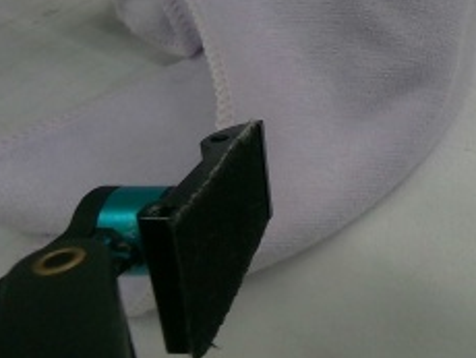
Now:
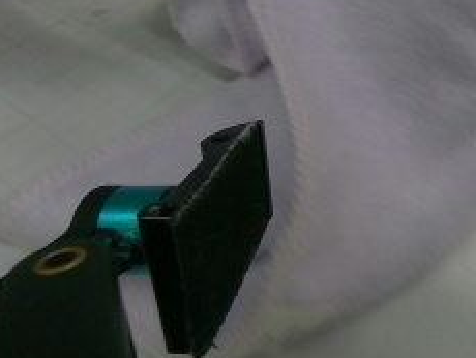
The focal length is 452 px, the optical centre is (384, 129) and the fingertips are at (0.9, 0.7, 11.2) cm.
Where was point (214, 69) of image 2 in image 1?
[155, 56]
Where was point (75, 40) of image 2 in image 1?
[24, 37]
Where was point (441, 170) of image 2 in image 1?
[363, 130]
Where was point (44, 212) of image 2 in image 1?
out of view
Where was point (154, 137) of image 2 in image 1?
[97, 115]
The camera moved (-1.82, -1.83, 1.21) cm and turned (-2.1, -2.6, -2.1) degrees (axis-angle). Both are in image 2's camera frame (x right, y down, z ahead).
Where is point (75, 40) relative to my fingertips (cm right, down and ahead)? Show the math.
Same point in image 1: (24, 37)
Lens distortion: small
With the camera's turn undone = (24, 37) rotated by (2.1, 2.6, 2.1) degrees = (57, 11)
Shift in y = 11 - 40 = -29 px
Pixels from centre = 11 - 129 = -118 px
Depth = (focal length * move down - pixels from centre * move ahead) / shift = (452 * (-1.83) - (-118) * 1.21) / (-29) = (-827.16 - (-142.78)) / (-29) = -684.38 / (-29) = 23.6 cm
Right of the camera: about -16.3 cm
Down from the camera: about -4.7 cm
Offset = (right, down, depth) - fingertips = (-16.3, -4.7, 23.6) - (0.9, 0.7, 11.2) = (-17.2, -5.4, 12.4) cm
If I closed now, would that point be between the fingertips? no
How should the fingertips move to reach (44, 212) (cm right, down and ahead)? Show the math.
Same point in image 1: out of view, so can't triangulate
Depth: about 16.2 cm
Right of the camera = (x - centre x) * depth / focal length = (44 - 384) * 16.2 / 452 = -12.2 cm
Down from the camera = (y - centre y) * depth / focal length = (212 - 129) * 16.2 / 452 = 3.0 cm
Offset = (right, down, depth) - fingertips = (-12.2, 3.0, 16.2) - (0.9, 0.7, 11.2) = (-13.1, 2.3, 5.0) cm
If I closed now, would that point be between the fingertips? no
